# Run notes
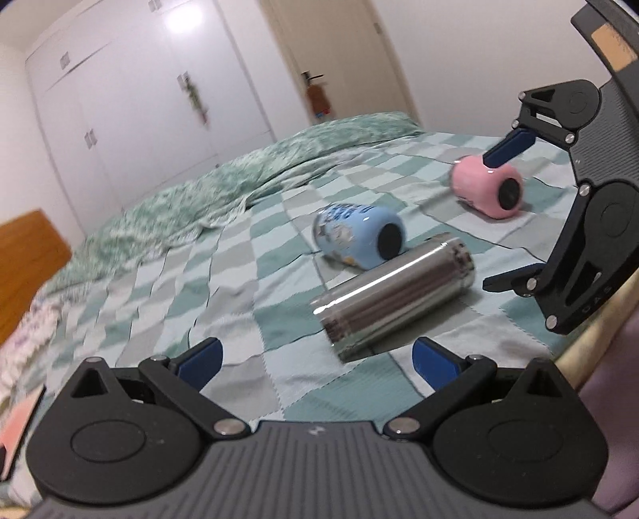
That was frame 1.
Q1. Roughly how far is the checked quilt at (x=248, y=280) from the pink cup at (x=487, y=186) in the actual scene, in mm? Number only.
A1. 390

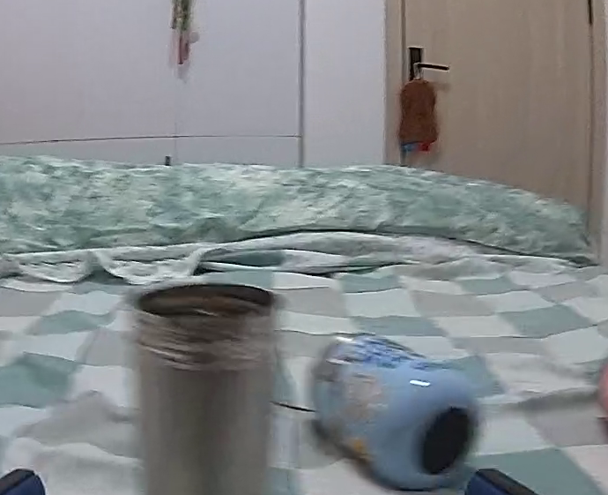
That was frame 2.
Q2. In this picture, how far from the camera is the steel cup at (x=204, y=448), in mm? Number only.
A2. 248

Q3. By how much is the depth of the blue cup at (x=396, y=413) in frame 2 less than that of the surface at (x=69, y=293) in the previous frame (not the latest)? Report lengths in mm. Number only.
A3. 464

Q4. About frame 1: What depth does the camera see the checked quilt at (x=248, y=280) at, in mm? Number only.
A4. 484

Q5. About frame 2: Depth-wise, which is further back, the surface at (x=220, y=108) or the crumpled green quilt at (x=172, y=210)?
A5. surface at (x=220, y=108)

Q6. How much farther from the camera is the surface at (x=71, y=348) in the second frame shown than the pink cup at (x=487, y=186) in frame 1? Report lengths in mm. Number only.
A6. 308

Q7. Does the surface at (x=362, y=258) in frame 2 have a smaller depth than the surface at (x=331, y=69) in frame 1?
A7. Yes.

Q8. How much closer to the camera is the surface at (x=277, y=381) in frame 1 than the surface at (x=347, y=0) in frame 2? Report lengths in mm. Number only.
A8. 1978

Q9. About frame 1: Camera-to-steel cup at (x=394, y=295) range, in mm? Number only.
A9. 240

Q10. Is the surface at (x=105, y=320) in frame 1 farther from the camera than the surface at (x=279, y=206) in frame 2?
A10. No.

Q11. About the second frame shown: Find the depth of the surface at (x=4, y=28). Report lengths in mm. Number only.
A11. 2075

